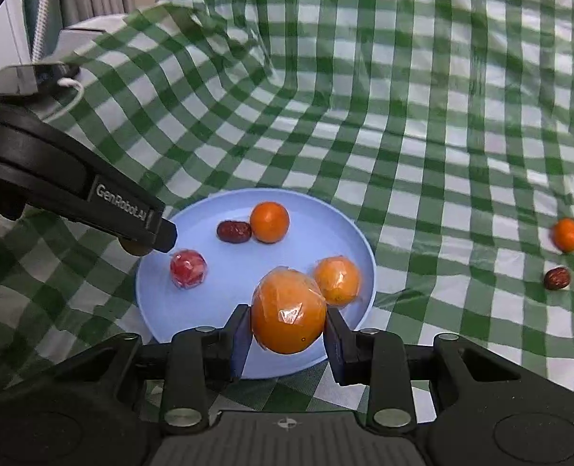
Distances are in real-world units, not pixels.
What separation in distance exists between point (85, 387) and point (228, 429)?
3.3cm

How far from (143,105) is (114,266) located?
196 millimetres

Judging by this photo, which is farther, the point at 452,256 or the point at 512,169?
the point at 512,169

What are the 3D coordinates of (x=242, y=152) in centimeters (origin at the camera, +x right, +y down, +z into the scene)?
(-5.6, -10.1, 43.7)

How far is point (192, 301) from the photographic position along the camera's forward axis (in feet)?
0.938

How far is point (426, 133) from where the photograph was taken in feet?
1.540

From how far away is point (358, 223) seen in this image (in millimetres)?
355

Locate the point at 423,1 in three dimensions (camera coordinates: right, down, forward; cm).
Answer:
(20.9, -35.5, 43.2)

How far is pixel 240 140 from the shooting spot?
456mm

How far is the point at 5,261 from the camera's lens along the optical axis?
223 mm

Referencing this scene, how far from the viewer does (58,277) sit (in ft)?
0.883

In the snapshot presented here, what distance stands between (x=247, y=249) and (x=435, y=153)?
282mm

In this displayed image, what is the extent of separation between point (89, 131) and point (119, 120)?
0.043m

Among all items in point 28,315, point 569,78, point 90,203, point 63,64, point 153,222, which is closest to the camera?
point 90,203

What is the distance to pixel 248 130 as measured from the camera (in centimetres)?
47.6

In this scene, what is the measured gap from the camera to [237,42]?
0.474 meters

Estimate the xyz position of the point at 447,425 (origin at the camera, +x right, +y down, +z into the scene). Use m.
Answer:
(0.028, 0.034, 0.052)

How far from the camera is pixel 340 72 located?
507 mm

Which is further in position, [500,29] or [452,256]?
[500,29]

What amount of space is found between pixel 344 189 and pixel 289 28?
1.011 ft

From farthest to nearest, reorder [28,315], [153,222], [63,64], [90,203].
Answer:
1. [63,64]
2. [28,315]
3. [153,222]
4. [90,203]

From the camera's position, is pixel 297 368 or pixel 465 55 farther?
pixel 465 55

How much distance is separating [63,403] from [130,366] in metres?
0.024
